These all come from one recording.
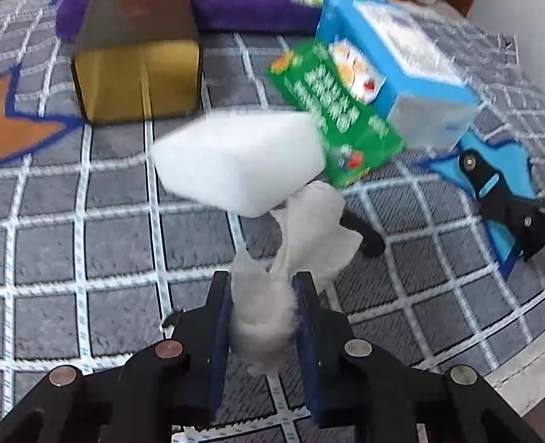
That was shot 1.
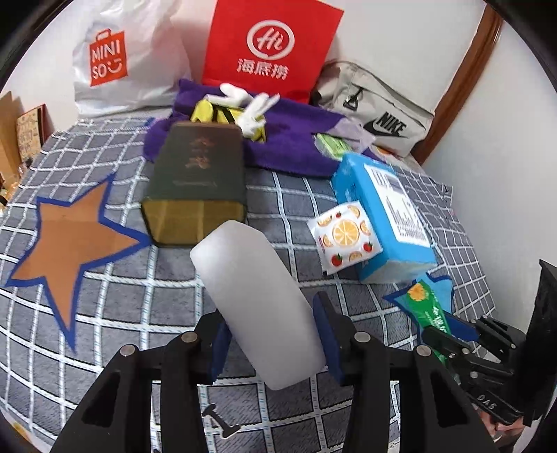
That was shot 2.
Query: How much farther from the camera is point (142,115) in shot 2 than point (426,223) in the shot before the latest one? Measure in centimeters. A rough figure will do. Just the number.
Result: 5
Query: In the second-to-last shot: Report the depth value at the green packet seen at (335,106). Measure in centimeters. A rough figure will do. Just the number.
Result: 23
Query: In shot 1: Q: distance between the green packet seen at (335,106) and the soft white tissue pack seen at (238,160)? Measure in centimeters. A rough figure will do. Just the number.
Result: 13
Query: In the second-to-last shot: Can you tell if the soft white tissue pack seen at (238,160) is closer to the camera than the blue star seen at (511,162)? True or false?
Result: True
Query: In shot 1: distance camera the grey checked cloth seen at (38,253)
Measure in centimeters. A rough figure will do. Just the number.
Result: 15
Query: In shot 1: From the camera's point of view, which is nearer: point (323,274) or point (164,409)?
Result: point (164,409)
